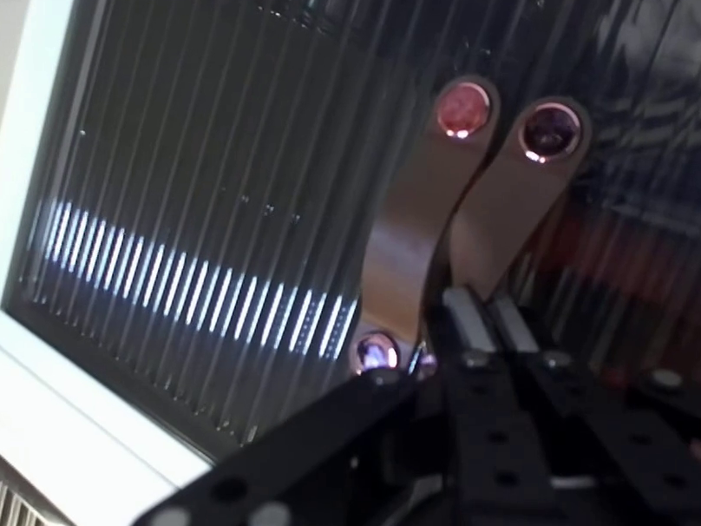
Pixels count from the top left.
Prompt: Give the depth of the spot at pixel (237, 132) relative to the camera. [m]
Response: 0.239 m

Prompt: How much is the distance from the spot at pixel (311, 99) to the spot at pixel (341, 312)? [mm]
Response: 76 mm

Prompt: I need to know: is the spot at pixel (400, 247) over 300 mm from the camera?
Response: No

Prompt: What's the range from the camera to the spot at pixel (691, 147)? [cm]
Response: 17.0 cm

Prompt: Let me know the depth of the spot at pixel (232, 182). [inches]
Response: 9.4 in

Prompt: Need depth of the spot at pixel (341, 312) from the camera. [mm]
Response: 216 mm

